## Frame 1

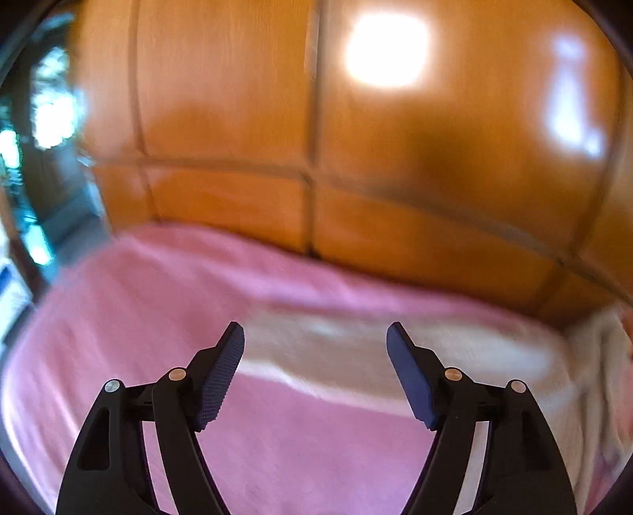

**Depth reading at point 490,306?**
27.0 cm

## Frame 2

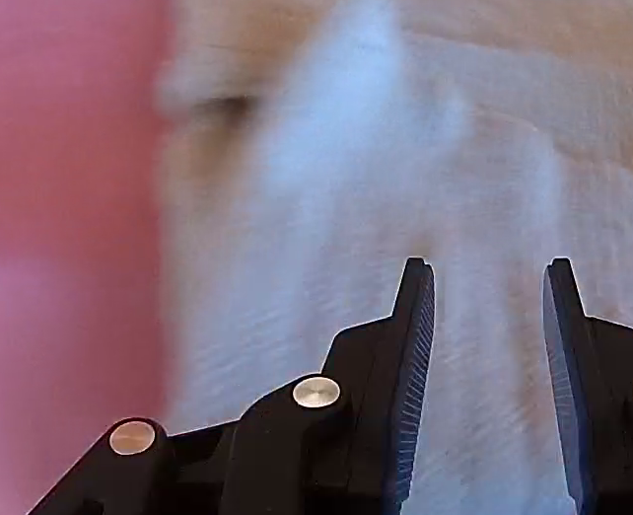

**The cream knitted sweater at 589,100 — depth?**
23.5 cm

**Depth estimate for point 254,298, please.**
16.5 cm

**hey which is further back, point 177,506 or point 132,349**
point 132,349

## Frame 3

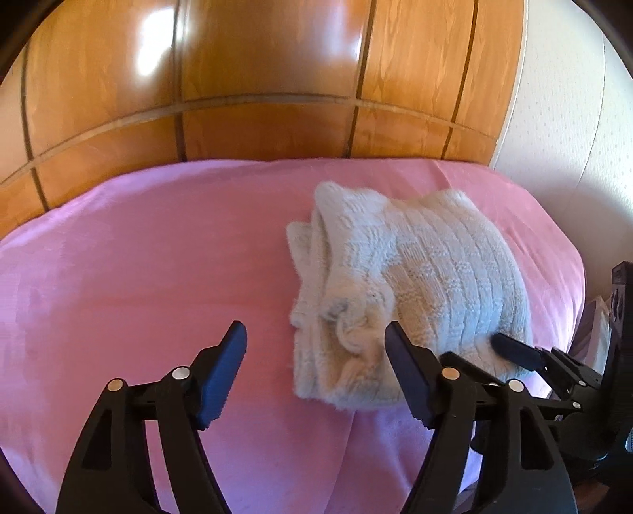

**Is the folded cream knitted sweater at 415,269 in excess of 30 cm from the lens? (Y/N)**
N

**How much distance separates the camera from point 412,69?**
43.5 cm

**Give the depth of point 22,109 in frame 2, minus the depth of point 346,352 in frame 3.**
6.3 cm

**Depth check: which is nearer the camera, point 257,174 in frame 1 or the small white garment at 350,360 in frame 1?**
the small white garment at 350,360 in frame 1

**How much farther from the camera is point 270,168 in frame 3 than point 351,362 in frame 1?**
19.1 cm

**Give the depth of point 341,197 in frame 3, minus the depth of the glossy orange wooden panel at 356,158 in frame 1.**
-4.1 cm

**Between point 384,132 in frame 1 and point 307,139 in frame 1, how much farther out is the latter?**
3.4 cm

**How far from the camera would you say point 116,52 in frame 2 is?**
22.8 cm

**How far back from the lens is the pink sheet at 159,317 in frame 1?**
24.4 cm

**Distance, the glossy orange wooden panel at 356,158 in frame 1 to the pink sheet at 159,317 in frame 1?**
29.7 cm

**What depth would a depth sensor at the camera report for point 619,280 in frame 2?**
19.1 cm

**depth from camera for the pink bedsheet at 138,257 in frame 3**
23.1 cm

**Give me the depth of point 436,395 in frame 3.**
6.4 cm

